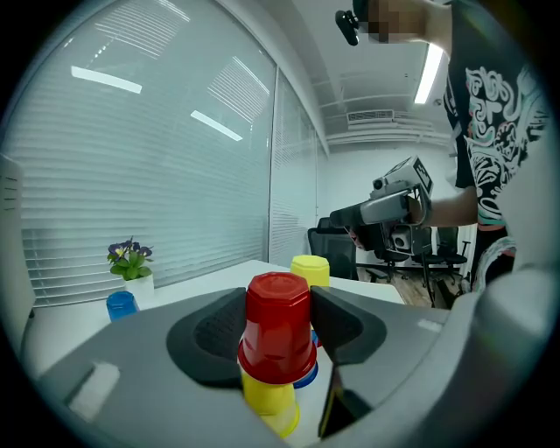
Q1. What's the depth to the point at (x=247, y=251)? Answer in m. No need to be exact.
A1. 0.64 metres

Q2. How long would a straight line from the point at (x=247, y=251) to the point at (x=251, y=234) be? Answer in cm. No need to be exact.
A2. 9 centimetres

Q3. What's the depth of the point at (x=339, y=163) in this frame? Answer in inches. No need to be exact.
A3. 104 inches

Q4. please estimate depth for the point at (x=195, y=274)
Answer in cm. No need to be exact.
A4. 40 centimetres

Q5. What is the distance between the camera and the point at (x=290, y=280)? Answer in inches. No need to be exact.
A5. 4 inches

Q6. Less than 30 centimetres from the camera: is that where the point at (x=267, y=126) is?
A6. No

